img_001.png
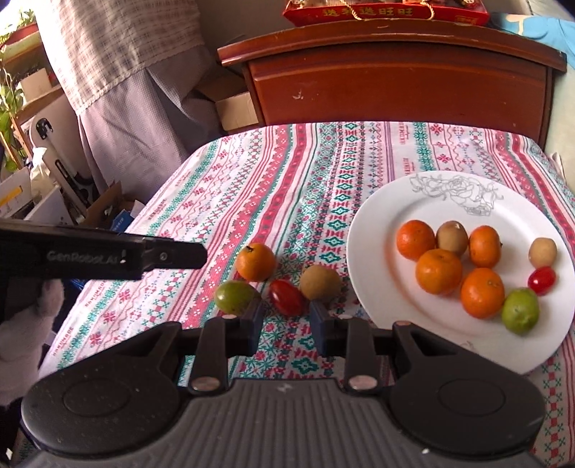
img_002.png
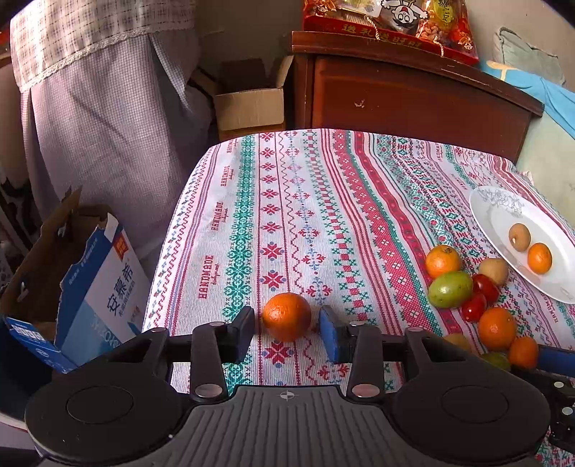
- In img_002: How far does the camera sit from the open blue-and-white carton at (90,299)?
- 0.298 metres
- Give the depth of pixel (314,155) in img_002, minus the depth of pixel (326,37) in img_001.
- 0.088 metres
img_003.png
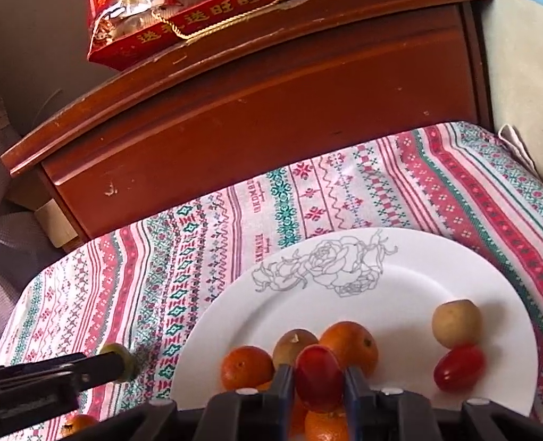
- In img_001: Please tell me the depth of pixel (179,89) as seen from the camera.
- 0.462 metres
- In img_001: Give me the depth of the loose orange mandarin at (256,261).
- 0.209 metres
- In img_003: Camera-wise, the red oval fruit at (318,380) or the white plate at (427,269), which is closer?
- The red oval fruit
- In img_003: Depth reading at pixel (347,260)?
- 0.270 metres
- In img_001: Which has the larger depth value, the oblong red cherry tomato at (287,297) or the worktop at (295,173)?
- The worktop
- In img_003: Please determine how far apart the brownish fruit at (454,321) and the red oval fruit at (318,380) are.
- 0.089 metres
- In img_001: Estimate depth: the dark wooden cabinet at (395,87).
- 0.288 metres
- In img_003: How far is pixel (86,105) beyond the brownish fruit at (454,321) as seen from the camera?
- 0.156 metres
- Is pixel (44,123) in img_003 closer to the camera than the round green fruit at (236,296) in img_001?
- No
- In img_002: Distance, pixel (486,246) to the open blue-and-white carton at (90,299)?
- 0.504 metres
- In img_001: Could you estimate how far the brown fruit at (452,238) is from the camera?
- 0.170 metres
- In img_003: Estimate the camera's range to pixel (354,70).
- 0.339 metres
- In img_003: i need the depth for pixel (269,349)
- 0.238 metres
